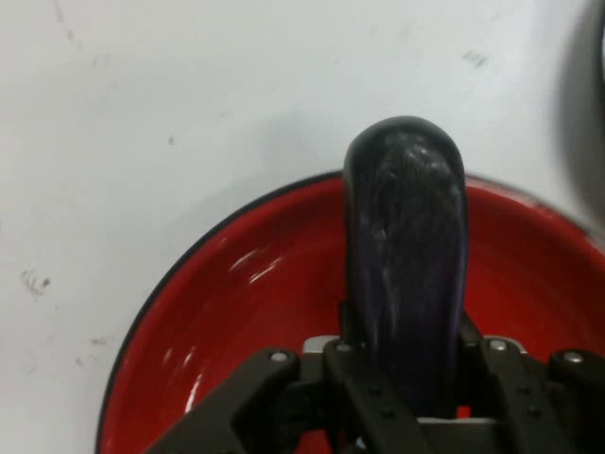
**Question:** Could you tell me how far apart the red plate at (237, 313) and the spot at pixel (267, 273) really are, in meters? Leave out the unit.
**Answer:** 0.023

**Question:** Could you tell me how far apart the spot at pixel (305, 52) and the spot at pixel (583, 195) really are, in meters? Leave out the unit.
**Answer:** 0.145

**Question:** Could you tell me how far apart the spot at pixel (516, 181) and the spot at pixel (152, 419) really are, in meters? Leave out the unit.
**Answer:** 0.195

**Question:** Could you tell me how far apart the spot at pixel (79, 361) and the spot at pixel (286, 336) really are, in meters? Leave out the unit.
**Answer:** 0.100

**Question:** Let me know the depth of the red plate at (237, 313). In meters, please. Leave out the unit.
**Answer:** 0.261

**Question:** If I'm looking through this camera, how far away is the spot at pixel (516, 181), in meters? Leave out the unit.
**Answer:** 0.264

